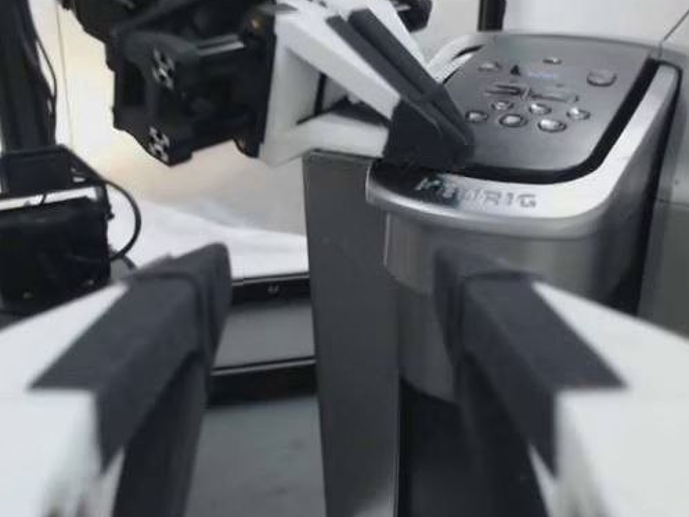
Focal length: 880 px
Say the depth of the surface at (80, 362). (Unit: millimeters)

around 77 millimeters

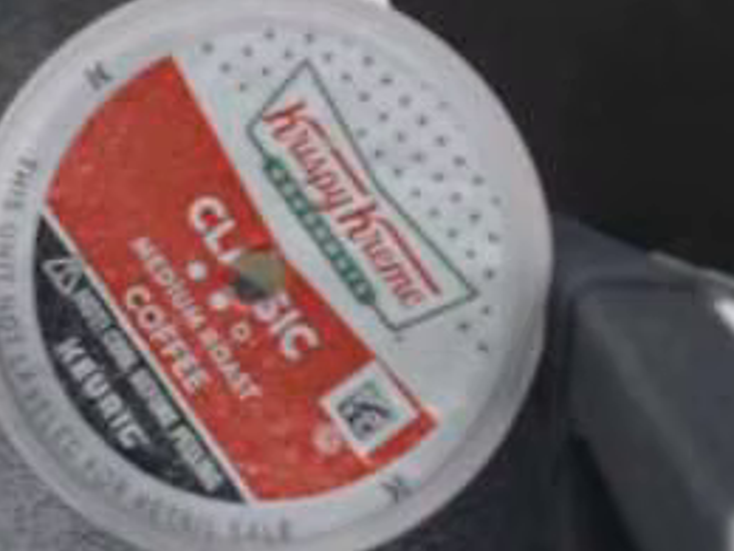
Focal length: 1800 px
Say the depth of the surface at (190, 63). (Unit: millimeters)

around 116 millimeters

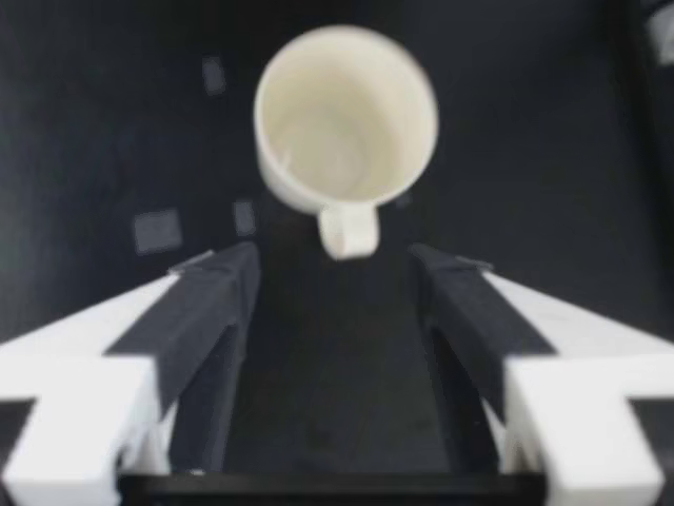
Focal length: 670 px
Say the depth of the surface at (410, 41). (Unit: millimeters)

around 381 millimeters

